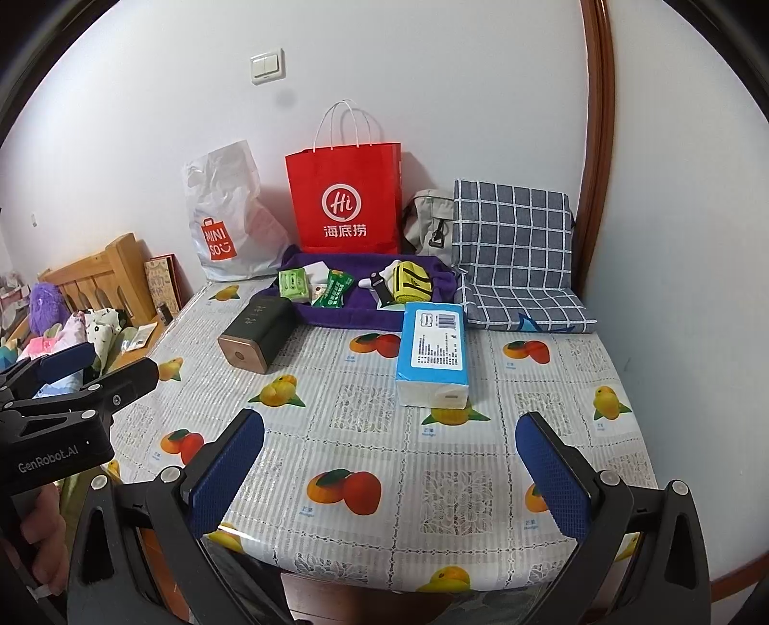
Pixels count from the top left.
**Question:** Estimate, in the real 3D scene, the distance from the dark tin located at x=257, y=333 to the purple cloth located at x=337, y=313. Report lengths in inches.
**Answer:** Roughly 5.4 inches in a straight line.

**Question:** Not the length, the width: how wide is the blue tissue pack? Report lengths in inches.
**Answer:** Probably around 3.5 inches.

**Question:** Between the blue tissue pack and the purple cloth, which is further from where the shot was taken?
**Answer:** The purple cloth, I'd say.

